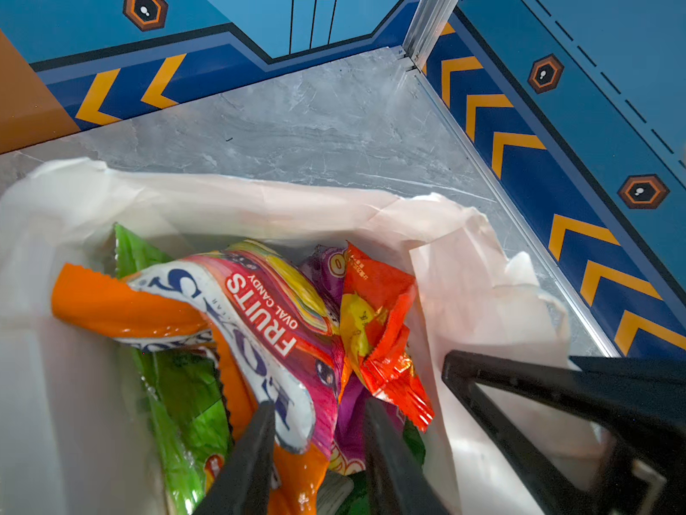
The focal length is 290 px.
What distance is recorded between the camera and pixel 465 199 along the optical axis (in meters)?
0.470

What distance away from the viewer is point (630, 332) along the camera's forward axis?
48.6 centimetres

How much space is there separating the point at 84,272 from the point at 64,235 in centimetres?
1.8

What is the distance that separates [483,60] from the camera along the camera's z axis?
1.645ft

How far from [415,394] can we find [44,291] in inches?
6.24

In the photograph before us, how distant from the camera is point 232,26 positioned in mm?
373

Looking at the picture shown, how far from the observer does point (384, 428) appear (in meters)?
0.082

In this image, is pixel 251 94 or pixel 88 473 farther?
pixel 251 94

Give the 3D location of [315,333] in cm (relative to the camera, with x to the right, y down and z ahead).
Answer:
(-1.6, 3.8, 15.6)

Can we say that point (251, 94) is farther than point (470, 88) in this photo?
No

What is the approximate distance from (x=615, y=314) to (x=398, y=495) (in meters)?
0.599

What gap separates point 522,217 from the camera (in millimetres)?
542

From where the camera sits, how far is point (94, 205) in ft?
0.339

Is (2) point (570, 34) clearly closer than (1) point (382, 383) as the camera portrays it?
No

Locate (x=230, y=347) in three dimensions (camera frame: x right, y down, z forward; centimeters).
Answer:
(-4.3, 3.2, 10.7)

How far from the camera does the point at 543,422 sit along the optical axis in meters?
0.122

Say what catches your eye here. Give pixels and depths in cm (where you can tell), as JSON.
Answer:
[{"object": "green packet", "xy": [182, 392]}, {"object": "red-orange packet", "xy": [382, 321], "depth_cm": 16.1}]

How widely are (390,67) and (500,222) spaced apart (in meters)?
0.319
